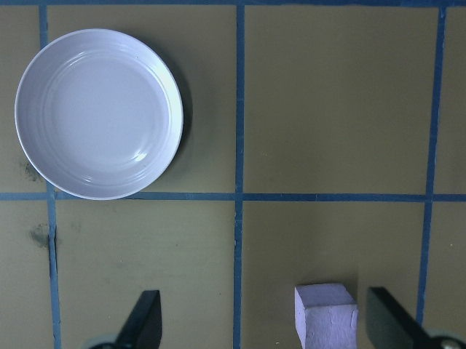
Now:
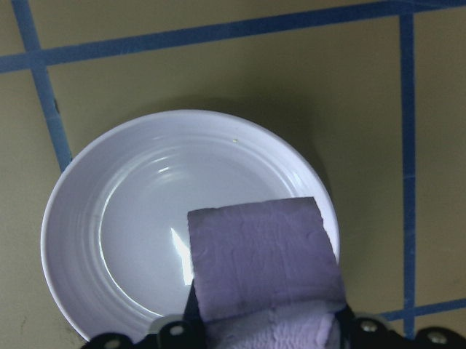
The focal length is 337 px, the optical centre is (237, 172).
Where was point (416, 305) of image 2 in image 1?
[243, 191]
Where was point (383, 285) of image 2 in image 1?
[221, 172]
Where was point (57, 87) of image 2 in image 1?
[49, 16]
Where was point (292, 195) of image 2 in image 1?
[165, 96]
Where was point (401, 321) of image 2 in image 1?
[233, 202]
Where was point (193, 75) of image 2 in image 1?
[120, 20]
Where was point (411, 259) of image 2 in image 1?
[240, 157]
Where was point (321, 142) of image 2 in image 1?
[187, 69]
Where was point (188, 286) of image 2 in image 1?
[98, 146]
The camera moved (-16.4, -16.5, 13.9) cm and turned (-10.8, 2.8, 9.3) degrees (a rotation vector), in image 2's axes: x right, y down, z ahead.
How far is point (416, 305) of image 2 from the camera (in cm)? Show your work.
Match in image 1: (243, 191)
Lens distortion: small
Without the rotation = (243, 191) rotated by (10.8, -2.8, -9.3) degrees = (224, 128)
Parallax in x = 224 - 416 = -192 px
Pixels from centre = 224 - 237 = -13 px
Depth = (focal length · move right - pixels from centre · move ahead) / parallax = (337 · (-16.4) - (-13) · 13.9) / (-192) = (-5526.8 - (-180.7)) / (-192) = -5346.1 / (-192) = 27.8 cm
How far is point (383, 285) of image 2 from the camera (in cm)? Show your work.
Match in image 1: (221, 172)
Lens distortion: small
Without the rotation = (221, 172) rotated by (10.8, -2.8, -9.3) degrees = (199, 112)
Parallax in x = 199 - 383 = -184 px
Pixels from centre = 199 - 237 = -38 px
Depth = (focal length · move right - pixels from centre · move ahead) / parallax = (337 · (-16.4) - (-38) · 13.9) / (-184) = (-5526.8 - (-528.2)) / (-184) = -4998.6 / (-184) = 27.2 cm
